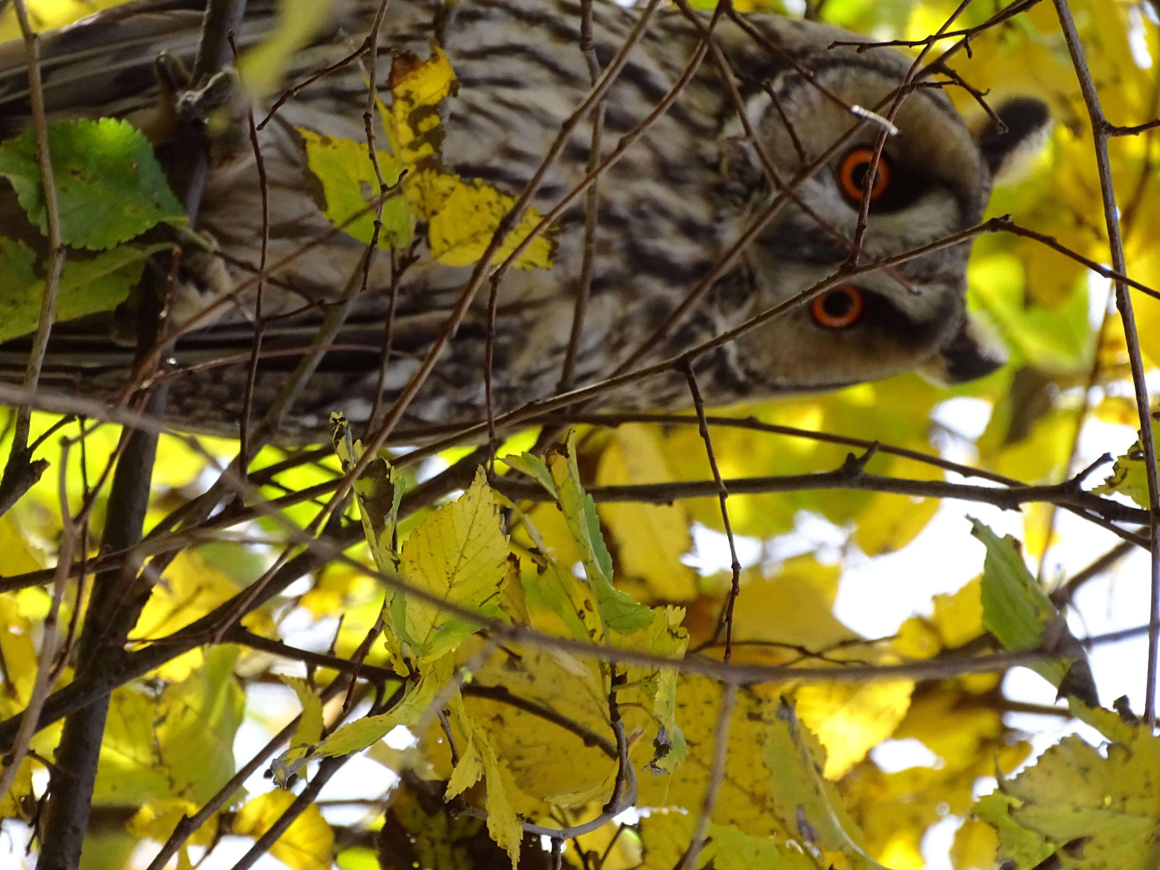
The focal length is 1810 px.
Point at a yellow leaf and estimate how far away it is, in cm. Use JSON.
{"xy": [439, 186], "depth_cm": 42.4}
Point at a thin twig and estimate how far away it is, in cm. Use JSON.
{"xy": [722, 512], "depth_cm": 42.0}
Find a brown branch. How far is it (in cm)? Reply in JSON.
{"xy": [839, 481], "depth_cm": 42.1}
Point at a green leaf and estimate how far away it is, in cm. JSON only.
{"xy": [4, 291], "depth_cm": 42.5}
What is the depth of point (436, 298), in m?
0.548
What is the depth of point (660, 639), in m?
0.370
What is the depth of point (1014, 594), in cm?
40.1
